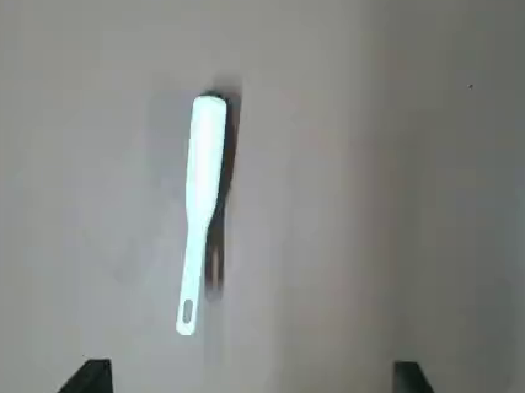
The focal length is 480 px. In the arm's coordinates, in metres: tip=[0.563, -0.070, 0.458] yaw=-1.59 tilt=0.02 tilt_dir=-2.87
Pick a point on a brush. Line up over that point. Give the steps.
Brush: at (199, 209)
Going straight down, the gripper lands at: (278, 200)
Error right in the picture ≈ -0.092 m
Error up in the picture ≈ -0.006 m
Picture right, in the arm's axes = (cos(yaw), sin(yaw)) = (cos(-1.59), sin(-1.59)) = (-0.019, -1.000)
Picture up, in the arm's axes = (-sin(yaw), cos(yaw)) = (1.000, -0.019)
Move = error right * picture right + error up * picture up = -0.092 * (-0.019, -1.000) + (-0.006) * (1.000, -0.019) = (-0.004, 0.092) m
New position = tip + move = (0.563, -0.070) + (-0.004, 0.092) = (0.559, 0.022) m
Length of the move = sqrt((-0.004)^2 + 0.092^2) = 0.092 m
Lined up before moving (within 0.02 m)? 0.092 >= 0.02, so no
